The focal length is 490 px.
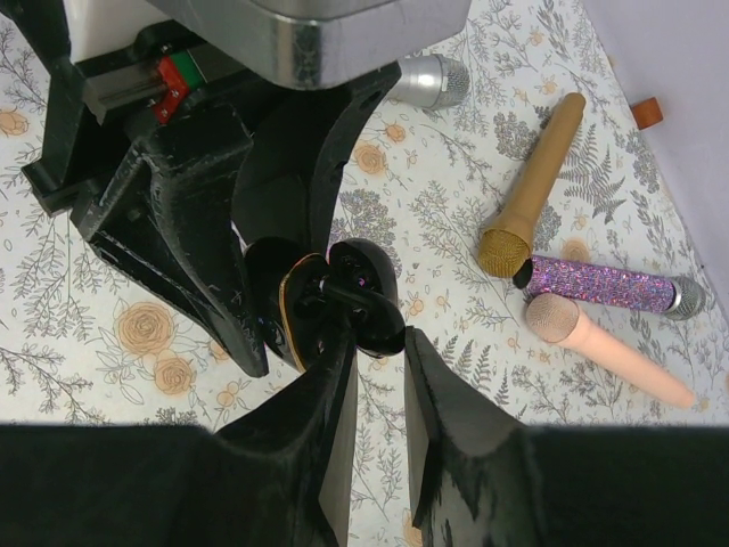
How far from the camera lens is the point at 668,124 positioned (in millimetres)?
581

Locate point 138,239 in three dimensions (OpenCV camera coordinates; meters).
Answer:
(-0.073, -0.011, 0.161)

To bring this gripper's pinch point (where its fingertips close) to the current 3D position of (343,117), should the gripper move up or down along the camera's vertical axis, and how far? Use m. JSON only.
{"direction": "up", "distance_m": 0.062}

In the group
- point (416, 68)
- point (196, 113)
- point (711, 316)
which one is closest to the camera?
point (196, 113)

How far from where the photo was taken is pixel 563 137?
0.505 m

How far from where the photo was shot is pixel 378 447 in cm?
42.3

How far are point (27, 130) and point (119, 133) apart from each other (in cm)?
30.4

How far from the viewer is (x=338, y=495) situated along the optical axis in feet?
0.297

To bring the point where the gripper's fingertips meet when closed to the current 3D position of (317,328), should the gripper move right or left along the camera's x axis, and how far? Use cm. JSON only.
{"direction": "left", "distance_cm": 2.0}

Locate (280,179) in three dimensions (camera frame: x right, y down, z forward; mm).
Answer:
(-27, -30, 162)

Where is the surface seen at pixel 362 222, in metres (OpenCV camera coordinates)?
(-0.001, -0.045, 0.445)

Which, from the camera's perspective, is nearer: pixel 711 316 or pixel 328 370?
pixel 328 370

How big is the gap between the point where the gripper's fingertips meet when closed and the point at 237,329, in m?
0.051

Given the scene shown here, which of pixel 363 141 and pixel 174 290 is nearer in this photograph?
pixel 174 290

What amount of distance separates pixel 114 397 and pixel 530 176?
413 mm

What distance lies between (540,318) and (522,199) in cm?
11.6

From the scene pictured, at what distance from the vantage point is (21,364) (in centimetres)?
34.3

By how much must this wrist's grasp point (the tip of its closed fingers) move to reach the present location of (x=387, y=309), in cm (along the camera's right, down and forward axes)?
(0.2, -1.0, -0.6)

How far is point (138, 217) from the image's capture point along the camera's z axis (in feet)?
0.498

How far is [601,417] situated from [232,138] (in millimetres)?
527

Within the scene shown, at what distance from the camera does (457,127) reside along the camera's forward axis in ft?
1.624

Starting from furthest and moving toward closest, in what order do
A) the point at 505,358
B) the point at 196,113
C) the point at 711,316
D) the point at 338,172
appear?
the point at 711,316 > the point at 505,358 > the point at 338,172 > the point at 196,113

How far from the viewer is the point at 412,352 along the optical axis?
0.393 ft

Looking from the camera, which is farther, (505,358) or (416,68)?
(505,358)

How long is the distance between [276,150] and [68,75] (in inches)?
2.42

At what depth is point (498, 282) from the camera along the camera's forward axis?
19.21 inches

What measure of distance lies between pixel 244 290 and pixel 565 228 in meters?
0.454
